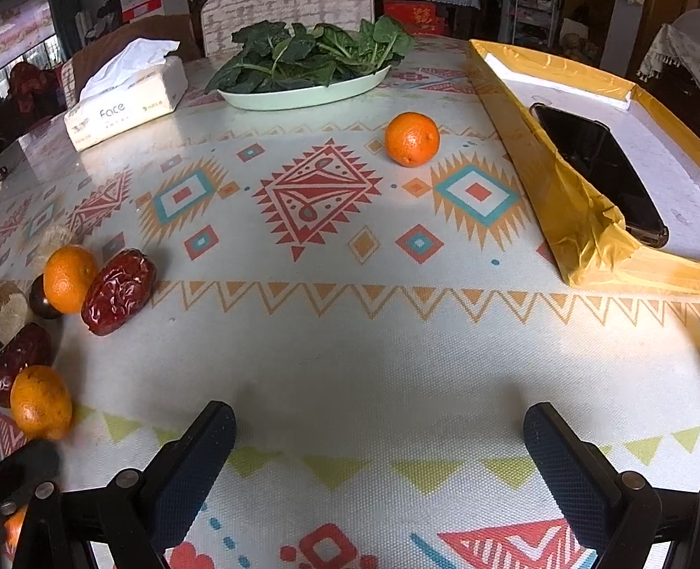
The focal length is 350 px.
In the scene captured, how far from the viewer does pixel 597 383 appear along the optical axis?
108mm

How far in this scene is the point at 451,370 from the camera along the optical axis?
12.0cm

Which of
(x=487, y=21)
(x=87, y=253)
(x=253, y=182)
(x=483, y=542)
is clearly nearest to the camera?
(x=483, y=542)

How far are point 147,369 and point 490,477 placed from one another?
141 millimetres

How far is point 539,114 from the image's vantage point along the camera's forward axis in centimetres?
22.6

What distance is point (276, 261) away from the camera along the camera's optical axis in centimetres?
15.9

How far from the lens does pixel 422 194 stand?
18.3 centimetres

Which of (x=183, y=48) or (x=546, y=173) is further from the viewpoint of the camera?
(x=183, y=48)

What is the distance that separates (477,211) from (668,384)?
13.2 cm

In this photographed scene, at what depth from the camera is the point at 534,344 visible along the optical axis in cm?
12.3

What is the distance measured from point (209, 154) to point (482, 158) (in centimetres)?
19.4

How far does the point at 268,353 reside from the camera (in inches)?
5.11

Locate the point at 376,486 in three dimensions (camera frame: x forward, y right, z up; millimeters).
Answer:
(97, 7, -64)

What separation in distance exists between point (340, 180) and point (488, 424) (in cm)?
15.0

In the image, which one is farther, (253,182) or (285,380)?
(253,182)

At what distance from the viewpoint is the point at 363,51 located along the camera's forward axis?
251mm

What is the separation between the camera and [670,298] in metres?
0.13

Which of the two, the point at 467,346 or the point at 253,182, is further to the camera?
the point at 253,182

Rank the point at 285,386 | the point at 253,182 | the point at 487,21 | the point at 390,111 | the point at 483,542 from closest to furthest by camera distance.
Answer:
1. the point at 483,542
2. the point at 285,386
3. the point at 253,182
4. the point at 390,111
5. the point at 487,21

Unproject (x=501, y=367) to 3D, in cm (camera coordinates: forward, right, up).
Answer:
(11.8, 5.6, -3.1)

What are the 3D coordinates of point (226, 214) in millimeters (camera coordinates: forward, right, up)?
(185, -70, 40)

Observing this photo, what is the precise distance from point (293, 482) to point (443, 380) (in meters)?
0.06

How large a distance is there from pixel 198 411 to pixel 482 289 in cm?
12.6
